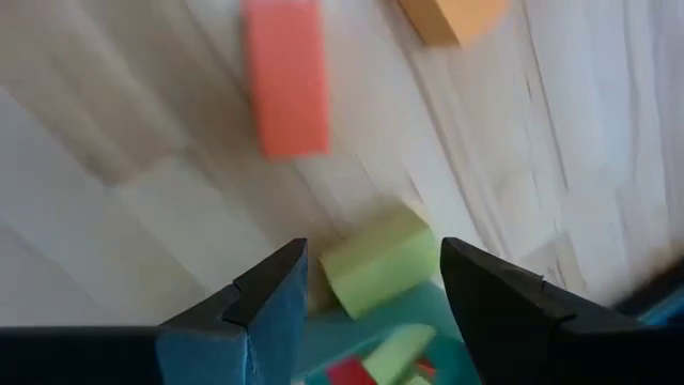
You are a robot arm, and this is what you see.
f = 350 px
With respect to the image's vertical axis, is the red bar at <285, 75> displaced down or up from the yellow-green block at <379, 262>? up
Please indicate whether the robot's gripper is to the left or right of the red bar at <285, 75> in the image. right
